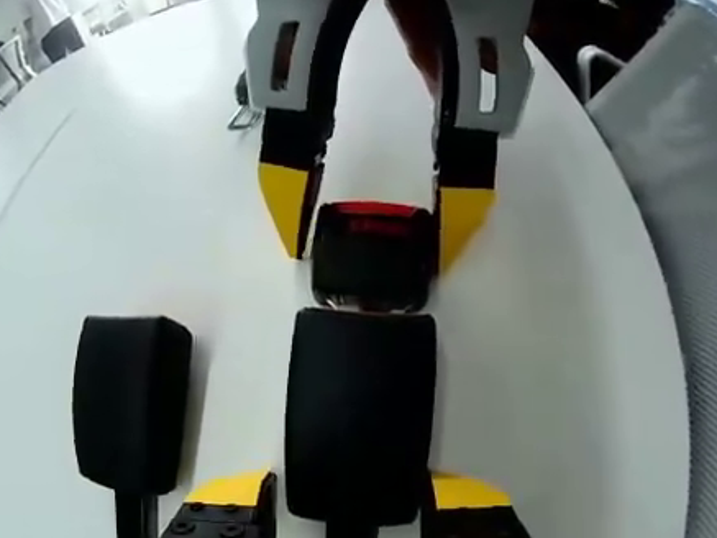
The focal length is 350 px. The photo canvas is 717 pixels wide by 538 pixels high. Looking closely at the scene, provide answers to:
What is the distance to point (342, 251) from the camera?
139 mm

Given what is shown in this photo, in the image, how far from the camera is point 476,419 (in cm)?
12.6

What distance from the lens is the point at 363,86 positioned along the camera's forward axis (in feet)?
0.78

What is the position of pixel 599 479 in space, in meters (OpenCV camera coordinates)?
(0.112, 0.091, 0.107)

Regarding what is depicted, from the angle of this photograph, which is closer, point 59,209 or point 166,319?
point 166,319

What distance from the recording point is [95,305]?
152 millimetres

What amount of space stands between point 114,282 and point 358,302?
13.7 cm

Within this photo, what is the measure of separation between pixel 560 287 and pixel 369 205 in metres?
0.10

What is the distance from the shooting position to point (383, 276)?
13.6cm

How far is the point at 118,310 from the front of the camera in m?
0.15

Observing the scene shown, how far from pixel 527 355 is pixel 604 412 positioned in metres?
0.05

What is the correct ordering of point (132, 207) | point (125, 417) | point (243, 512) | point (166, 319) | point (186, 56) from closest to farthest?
point (243, 512), point (125, 417), point (166, 319), point (132, 207), point (186, 56)

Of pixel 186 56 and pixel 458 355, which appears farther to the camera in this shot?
pixel 186 56

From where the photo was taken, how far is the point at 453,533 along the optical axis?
59 mm

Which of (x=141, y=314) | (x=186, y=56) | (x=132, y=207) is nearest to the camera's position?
(x=141, y=314)

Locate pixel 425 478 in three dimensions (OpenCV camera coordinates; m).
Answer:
(0.022, 0.065, 0.093)

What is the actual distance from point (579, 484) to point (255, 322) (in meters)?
0.17

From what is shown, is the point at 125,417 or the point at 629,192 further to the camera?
the point at 629,192

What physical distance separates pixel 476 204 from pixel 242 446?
0.13 meters

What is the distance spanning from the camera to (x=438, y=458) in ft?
0.39

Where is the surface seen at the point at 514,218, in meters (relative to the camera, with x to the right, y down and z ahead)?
(0.085, -0.029, 0.175)

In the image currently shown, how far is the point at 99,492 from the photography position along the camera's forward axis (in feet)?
0.34

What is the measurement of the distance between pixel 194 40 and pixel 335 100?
352mm
